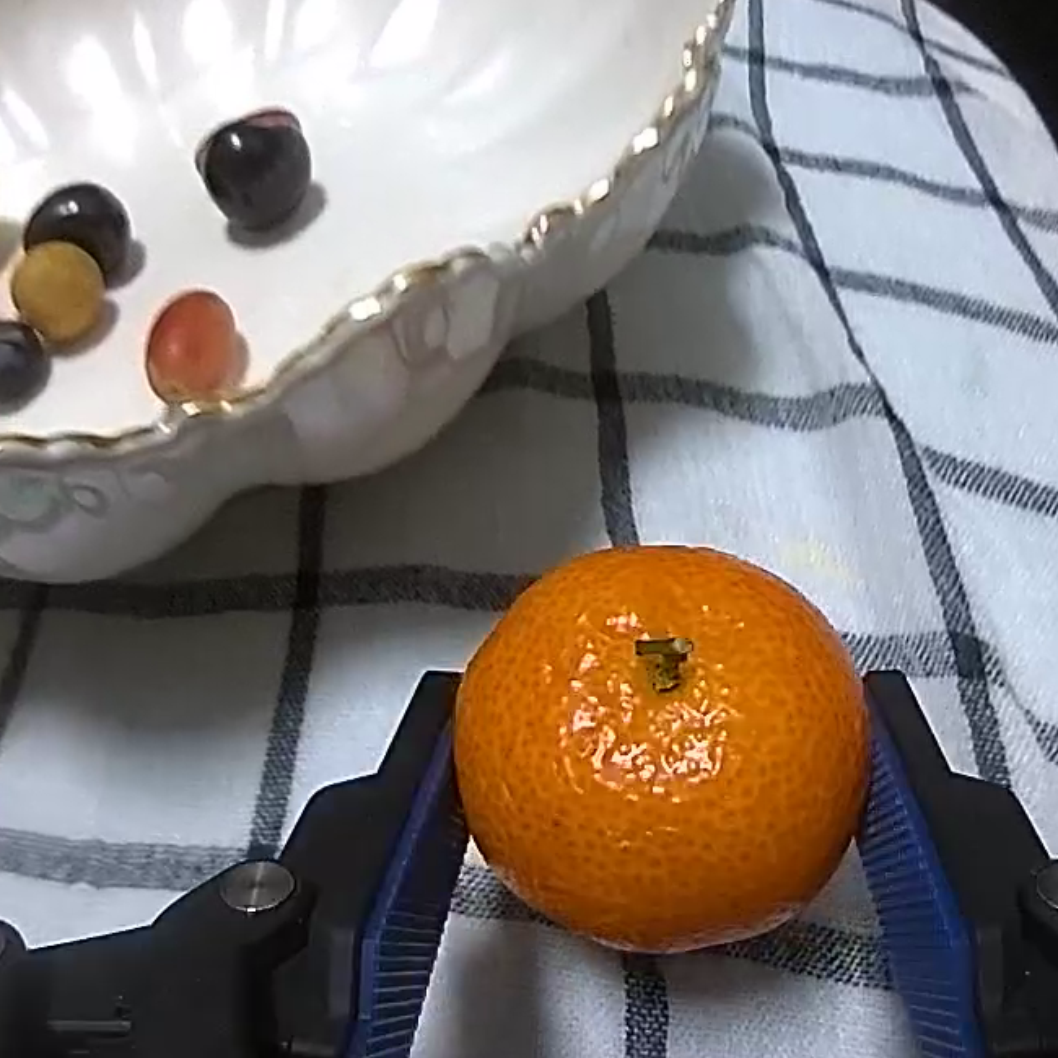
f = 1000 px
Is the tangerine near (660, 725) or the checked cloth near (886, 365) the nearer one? I'd say the tangerine.
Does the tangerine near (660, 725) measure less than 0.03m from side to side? no
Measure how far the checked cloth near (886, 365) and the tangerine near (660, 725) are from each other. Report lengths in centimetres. Roughly 13cm in a straight line.
